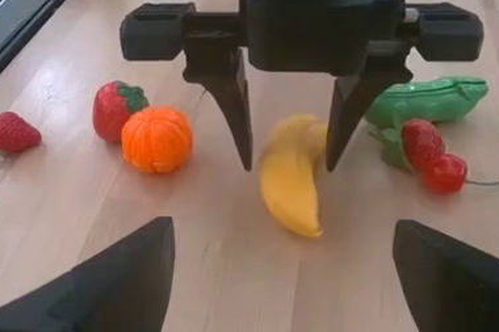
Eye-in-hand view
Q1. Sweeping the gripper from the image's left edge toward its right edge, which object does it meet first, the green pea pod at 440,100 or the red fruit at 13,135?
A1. the red fruit

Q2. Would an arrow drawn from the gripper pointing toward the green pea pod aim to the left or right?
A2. right

